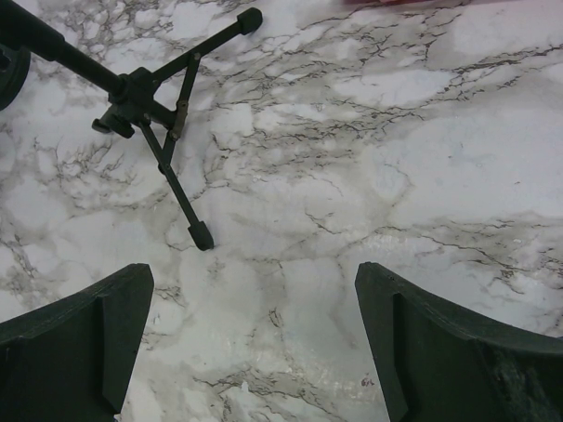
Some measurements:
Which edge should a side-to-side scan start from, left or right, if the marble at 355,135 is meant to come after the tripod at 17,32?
Left.
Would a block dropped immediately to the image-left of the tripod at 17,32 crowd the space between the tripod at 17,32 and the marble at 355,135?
No.
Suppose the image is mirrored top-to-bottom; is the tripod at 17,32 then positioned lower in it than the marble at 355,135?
Yes.
